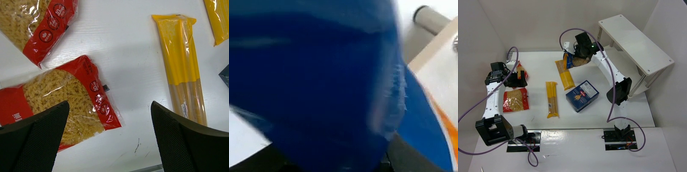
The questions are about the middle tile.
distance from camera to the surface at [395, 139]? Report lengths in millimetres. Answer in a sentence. Relative to the camera, the surface at [395, 139] sits at a depth of 104mm.
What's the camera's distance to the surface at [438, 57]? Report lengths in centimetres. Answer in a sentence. The surface at [438, 57] has a depth from the camera of 35.3cm.
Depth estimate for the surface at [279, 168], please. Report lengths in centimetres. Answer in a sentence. The surface at [279, 168] sits 8.1cm from the camera.
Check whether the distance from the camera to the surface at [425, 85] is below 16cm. No
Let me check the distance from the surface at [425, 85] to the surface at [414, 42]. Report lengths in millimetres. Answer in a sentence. The surface at [425, 85] and the surface at [414, 42] sit about 77mm from each other.
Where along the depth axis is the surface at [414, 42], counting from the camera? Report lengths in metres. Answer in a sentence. The camera sees the surface at [414, 42] at a depth of 0.422m.
